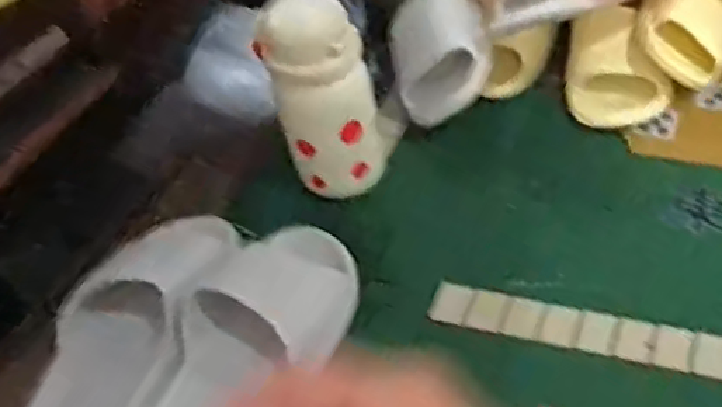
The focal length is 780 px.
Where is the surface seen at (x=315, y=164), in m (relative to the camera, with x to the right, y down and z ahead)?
(-0.037, -0.034, 0.734)

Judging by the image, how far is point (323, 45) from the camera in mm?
659

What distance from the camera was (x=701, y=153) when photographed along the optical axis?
0.725 meters

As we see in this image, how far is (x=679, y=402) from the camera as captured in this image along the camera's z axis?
1.800 ft

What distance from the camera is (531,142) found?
77.3cm

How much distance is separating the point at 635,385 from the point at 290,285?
0.287 meters

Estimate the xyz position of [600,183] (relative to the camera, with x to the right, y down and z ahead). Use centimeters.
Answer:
(22.9, -2.0, 72.4)

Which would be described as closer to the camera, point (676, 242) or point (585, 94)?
point (676, 242)

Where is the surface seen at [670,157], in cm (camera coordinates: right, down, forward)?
(30.5, -4.6, 73.4)

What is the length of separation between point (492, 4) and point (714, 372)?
0.422 meters

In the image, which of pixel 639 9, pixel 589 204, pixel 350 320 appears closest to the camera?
pixel 350 320

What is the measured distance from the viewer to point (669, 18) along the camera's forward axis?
74.9 centimetres

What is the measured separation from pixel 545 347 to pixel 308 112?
287mm

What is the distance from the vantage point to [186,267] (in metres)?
0.660

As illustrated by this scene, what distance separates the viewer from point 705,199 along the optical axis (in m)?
0.685

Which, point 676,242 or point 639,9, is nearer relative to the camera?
point 676,242

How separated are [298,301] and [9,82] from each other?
261 millimetres

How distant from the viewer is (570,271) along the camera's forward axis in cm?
66.7

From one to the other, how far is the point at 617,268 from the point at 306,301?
265mm

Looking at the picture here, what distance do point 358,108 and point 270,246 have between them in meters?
0.145

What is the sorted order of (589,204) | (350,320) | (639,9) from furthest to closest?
(639,9) > (589,204) > (350,320)

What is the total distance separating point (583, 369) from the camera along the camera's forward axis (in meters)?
0.582
